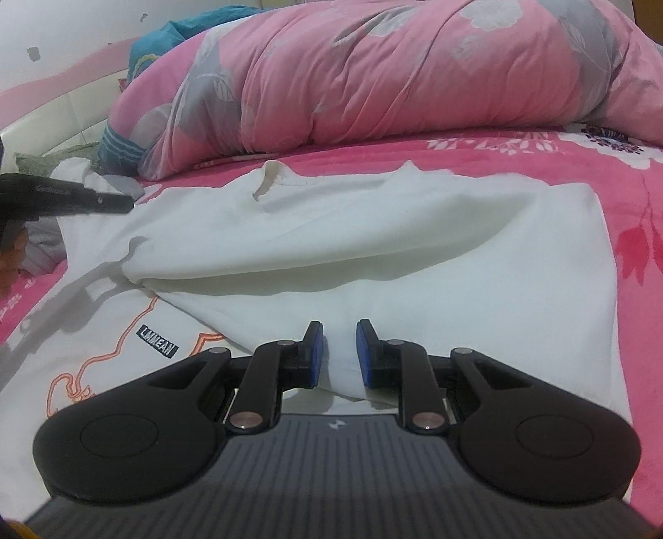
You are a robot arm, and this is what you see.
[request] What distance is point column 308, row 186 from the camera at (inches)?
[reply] I'd estimate 12.1in.
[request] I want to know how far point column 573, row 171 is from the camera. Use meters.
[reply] Estimated at 0.258m.
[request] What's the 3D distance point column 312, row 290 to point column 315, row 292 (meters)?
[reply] It comes to 0.003m.
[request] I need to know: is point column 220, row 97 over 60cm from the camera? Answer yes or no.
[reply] no
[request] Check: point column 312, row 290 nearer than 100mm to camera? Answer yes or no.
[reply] no
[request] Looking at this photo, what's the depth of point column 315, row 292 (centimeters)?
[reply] 18.8cm.
